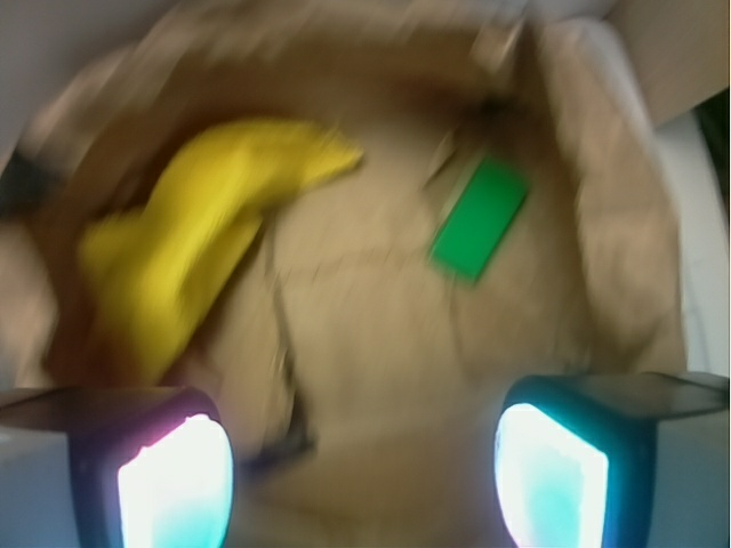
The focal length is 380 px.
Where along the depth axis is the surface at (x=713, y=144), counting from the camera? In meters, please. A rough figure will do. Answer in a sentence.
In camera coordinates, the surface at (x=713, y=144) has a depth of 0.21 m.
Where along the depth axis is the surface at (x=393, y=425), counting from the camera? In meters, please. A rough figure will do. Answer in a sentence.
In camera coordinates, the surface at (x=393, y=425) has a depth of 0.22 m.
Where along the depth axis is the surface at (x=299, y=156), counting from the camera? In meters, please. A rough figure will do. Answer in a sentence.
In camera coordinates, the surface at (x=299, y=156) has a depth of 0.21 m.
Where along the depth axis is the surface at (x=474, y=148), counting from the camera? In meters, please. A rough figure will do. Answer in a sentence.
In camera coordinates, the surface at (x=474, y=148) has a depth of 0.22 m.
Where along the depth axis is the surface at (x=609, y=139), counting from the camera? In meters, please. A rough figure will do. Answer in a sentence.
In camera coordinates, the surface at (x=609, y=139) has a depth of 0.12 m.
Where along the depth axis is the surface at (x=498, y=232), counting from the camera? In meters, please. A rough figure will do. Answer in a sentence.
In camera coordinates, the surface at (x=498, y=232) has a depth of 0.21 m.
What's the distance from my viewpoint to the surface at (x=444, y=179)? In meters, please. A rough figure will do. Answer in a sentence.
The estimated depth of the surface at (x=444, y=179) from the camera is 0.22 m.
